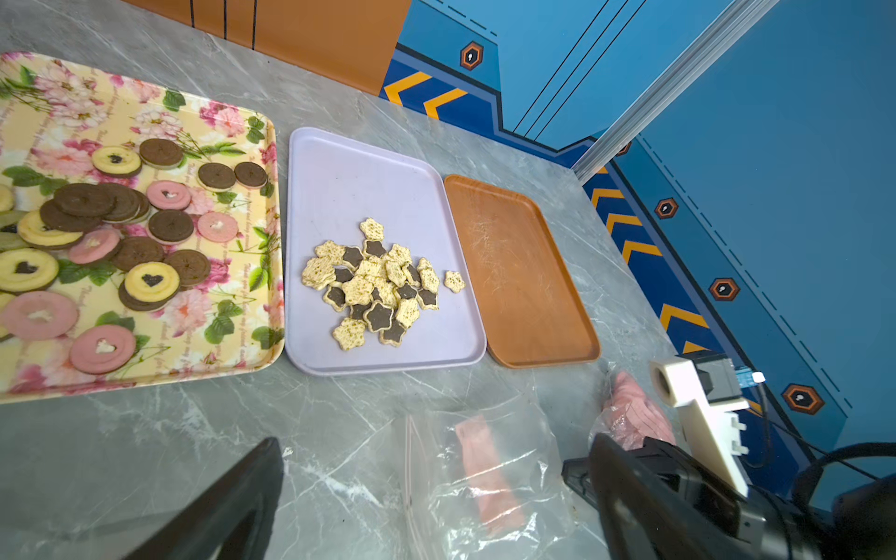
Question: If the camera turned toward the floral tray seen at 70,108 and badly overshot, from which edge of the view would the floral tray seen at 70,108 leave, right or left?
(1) left (2) right
Answer: (2) right

Question: To set a cup down as far from the floral tray seen at 70,108 as possible, which side of the image should it go on, right or left?
(1) left (2) right
Answer: (2) right

